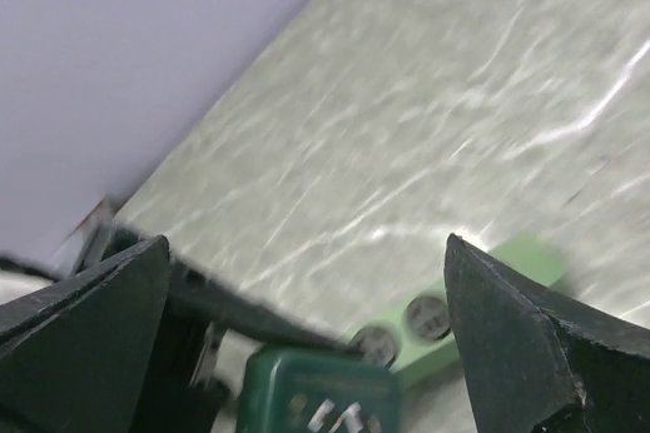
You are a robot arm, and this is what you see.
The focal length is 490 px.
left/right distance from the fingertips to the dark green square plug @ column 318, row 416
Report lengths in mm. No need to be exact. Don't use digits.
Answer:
Right five millimetres.
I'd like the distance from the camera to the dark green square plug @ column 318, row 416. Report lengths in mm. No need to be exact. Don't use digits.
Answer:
One hundred eighty-five millimetres.
